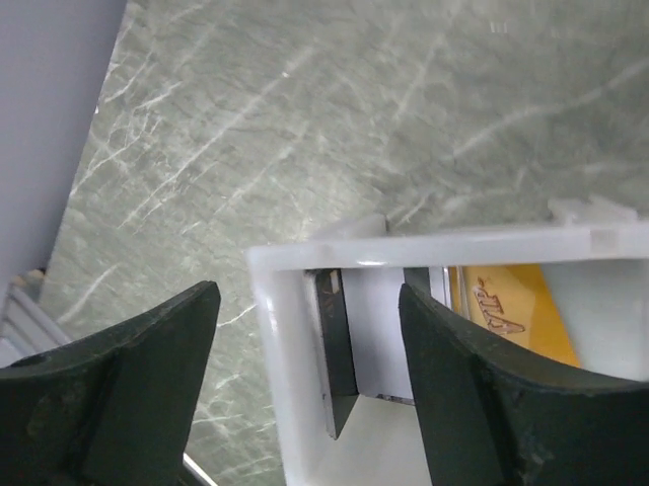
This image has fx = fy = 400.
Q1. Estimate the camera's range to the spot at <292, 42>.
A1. It's roughly 0.219 metres from the lens.

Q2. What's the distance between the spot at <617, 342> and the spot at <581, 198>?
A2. Approximately 0.072 metres.

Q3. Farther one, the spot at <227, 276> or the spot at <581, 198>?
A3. I think the spot at <227, 276>.

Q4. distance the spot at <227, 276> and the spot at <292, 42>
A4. roughly 0.152 metres

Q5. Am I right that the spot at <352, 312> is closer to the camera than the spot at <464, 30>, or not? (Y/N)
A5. N.

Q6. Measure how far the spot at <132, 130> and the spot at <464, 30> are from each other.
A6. About 0.222 metres, straight-line.

